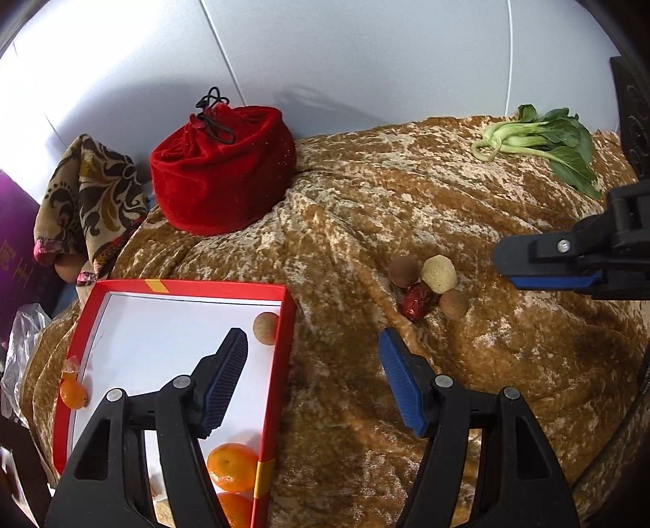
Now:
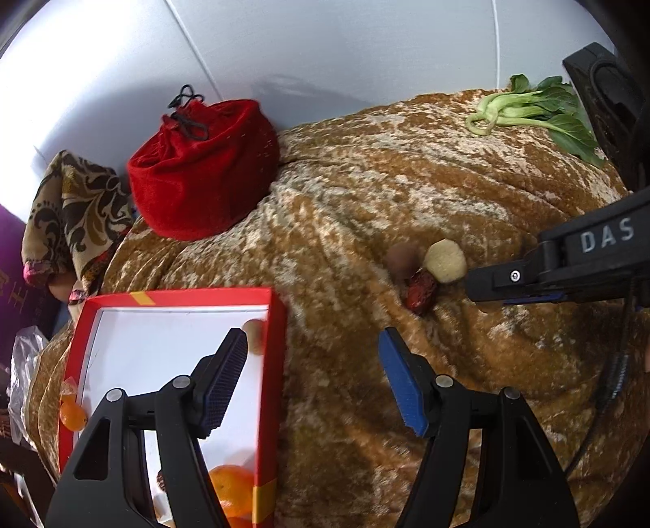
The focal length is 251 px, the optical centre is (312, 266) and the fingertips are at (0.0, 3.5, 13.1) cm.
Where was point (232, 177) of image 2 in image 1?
[253, 181]
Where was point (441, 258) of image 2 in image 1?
[435, 271]
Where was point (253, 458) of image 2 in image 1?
[257, 439]
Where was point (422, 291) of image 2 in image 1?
[417, 301]
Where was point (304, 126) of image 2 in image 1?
[320, 137]
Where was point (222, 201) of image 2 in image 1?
[241, 202]
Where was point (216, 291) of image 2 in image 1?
[230, 284]
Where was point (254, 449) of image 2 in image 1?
[258, 431]
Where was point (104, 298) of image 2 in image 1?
[114, 283]
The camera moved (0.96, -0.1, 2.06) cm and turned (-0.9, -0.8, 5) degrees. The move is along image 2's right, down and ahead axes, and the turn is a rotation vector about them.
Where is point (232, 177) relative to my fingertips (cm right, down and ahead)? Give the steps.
In image 1: (253, 181)
Lens distortion: too large to triangulate
Estimated depth ≈ 19.5 cm
Right of the camera ≈ -6.8 cm
Down from the camera ≈ -7.5 cm
Offset = (right, down, depth) − fingertips = (-6.8, -7.5, 19.5) − (0.0, 3.5, 13.1) = (-6.8, -11.0, 6.4) cm
Would the fingertips close on that exact spot? no
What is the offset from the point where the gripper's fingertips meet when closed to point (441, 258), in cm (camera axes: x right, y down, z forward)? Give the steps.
In image 1: (435, 271)
Lens distortion: small
Corrected for the turn = (435, 271) rotated by (0.9, 0.8, -5) degrees = (439, 256)
Shift in x = 439 − 441 = -2 px, too small to triangulate
Estimated depth ≈ 14.6 cm
Right of the camera ≈ 8.3 cm
Down from the camera ≈ -0.5 cm
Offset = (right, down, depth) − fingertips = (8.3, -0.5, 14.6) − (0.0, 3.5, 13.1) = (8.3, -4.0, 1.5) cm
Would the fingertips close on that exact spot? no
